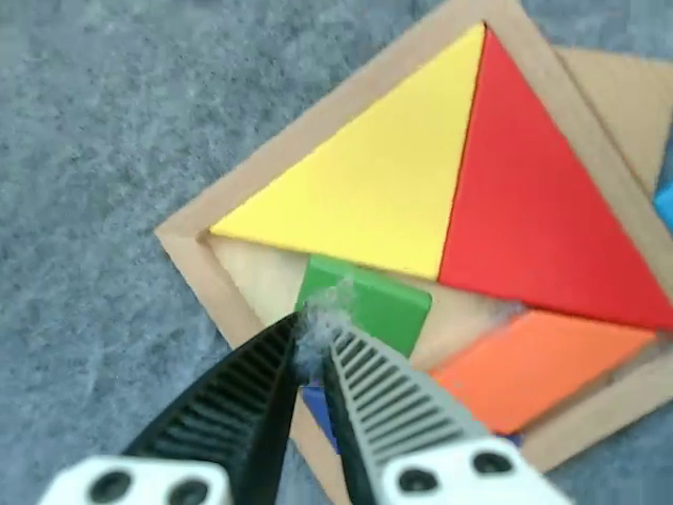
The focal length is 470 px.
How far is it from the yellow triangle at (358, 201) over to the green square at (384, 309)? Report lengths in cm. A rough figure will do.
3 centimetres.
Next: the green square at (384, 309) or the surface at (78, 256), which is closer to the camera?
The green square at (384, 309).
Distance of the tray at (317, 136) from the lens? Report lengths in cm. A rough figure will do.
13 centimetres.
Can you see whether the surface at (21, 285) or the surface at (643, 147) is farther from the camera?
The surface at (21, 285).
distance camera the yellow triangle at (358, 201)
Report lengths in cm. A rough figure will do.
13 centimetres.
